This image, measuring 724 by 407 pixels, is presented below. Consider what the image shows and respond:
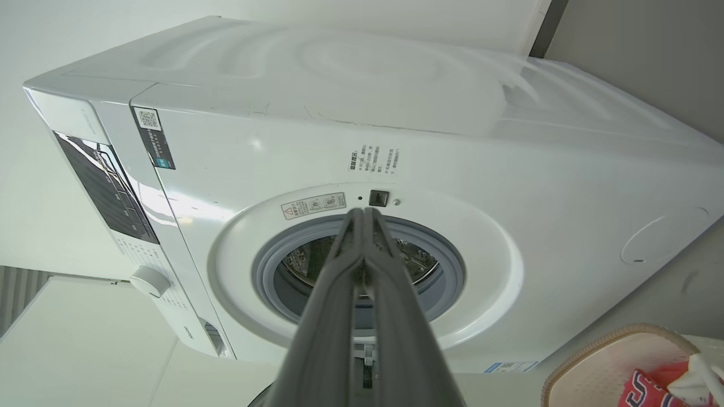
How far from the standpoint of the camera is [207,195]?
30.7 centimetres

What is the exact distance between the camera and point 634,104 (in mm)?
443

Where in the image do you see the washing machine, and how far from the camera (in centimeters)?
(452, 142), 26.3 centimeters

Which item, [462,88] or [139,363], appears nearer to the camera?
[462,88]

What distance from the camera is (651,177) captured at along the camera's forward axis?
0.290m

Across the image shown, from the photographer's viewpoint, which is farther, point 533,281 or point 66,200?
point 66,200

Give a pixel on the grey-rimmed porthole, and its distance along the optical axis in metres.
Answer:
(266, 277), 0.434 metres

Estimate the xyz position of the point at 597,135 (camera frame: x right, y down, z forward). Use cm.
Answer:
(26.3, -7.1, 29.9)

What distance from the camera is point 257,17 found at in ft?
2.222

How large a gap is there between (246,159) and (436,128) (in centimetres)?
18.7

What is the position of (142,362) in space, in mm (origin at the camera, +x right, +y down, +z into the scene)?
(-832, 624, 1029)

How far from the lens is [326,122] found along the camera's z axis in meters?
0.254

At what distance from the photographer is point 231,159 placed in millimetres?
277

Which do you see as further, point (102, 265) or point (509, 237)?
point (102, 265)

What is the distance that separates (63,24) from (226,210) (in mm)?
821

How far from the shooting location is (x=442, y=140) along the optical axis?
0.262 m

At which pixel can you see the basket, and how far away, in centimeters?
(599, 367), 40.1 centimeters

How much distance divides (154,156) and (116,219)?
14.9 centimetres

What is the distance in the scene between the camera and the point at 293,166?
281mm

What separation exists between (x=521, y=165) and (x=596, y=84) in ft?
1.412
